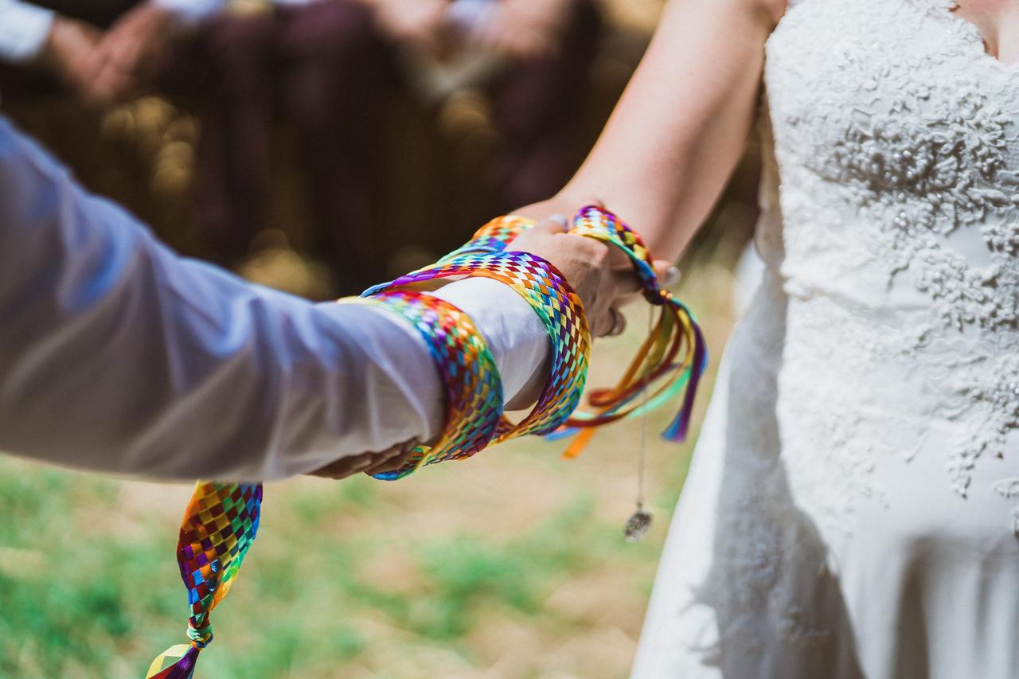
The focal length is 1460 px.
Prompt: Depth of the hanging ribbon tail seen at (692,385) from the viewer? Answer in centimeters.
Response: 107.1 centimeters.

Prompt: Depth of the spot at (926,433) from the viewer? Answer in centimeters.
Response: 99.7 centimeters.

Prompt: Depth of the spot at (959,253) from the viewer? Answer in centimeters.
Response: 98.6 centimeters.

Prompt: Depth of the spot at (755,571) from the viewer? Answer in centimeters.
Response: 107.0 centimeters.

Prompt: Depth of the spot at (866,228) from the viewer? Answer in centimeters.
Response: 100.9 centimeters.

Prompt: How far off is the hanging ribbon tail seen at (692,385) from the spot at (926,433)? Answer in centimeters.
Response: 17.0 centimeters.

